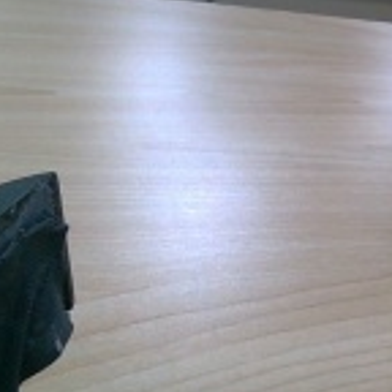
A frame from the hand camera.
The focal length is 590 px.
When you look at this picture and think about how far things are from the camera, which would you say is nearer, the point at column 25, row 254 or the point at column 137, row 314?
The point at column 25, row 254
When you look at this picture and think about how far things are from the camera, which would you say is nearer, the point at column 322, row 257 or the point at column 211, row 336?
The point at column 211, row 336
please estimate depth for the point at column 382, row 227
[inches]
9.3 in
